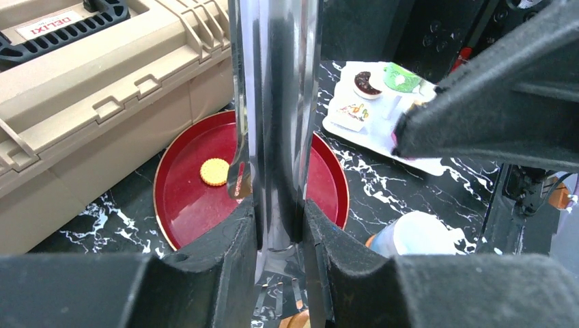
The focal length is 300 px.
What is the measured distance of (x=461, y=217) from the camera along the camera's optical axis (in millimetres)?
533

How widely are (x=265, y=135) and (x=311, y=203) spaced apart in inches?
1.76

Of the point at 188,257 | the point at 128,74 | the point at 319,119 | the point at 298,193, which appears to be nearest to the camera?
the point at 188,257

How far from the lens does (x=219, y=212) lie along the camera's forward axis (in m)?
0.450

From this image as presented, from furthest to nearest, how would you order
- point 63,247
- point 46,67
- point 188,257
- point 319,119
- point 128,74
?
point 319,119
point 63,247
point 128,74
point 46,67
point 188,257

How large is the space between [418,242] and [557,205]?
1.435 ft

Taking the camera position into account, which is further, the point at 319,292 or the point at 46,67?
the point at 46,67

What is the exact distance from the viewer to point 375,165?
558mm

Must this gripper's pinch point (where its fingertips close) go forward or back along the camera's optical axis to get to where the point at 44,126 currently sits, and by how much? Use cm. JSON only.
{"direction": "forward", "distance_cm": 11.8}

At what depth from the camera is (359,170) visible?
54.4cm

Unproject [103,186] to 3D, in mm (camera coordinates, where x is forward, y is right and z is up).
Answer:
(410, -253, -28)

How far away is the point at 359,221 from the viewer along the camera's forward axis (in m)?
0.491

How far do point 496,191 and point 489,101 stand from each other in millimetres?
624

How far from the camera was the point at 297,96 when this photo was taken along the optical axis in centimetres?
9.3

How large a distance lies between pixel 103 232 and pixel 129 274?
0.448 metres

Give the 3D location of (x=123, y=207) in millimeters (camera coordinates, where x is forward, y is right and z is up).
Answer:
(429, -234, -59)

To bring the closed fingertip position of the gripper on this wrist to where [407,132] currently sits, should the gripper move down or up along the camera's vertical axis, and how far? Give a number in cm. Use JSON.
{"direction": "up", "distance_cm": 2.7}

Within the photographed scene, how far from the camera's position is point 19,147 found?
0.832 ft

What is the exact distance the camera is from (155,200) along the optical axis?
0.418 meters

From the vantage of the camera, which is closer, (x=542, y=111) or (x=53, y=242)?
(x=542, y=111)

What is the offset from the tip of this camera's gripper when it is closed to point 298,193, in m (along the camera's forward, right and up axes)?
(-0.031, 0.008, 0.007)

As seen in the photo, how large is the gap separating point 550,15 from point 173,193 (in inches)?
17.77

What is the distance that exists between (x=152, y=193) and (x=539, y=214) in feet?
2.319

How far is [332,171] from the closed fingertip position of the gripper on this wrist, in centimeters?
38.3

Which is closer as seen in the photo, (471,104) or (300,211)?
(471,104)

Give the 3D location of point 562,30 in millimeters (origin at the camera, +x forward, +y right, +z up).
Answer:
(74, 70, 34)

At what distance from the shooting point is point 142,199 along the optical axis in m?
0.440
